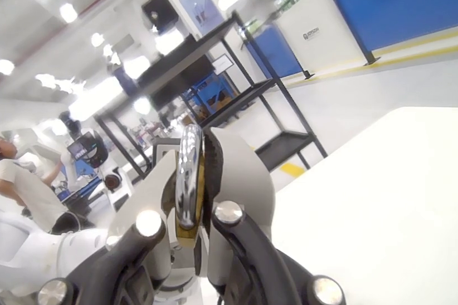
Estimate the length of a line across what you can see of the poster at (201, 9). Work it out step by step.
True span ≈ 28.5 cm
Endpoints: (190, 18), (213, 2)
Span in pixels = sqrt((213 - 190)^2 + (18 - 2)^2) = 28 px
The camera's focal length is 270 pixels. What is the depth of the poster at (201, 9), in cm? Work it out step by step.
Distance from the camera = focal length * true span / span in pixels = 270 * 28.5 / 28 = 274.8 cm
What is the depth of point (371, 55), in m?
2.774
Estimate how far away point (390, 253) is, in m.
0.328
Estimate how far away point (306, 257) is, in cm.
41.2
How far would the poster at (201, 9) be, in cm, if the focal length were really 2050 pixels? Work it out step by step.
Distance from the camera = focal length * true span / span in pixels = 2050 * 28.5 / 28 = 2086.6 cm
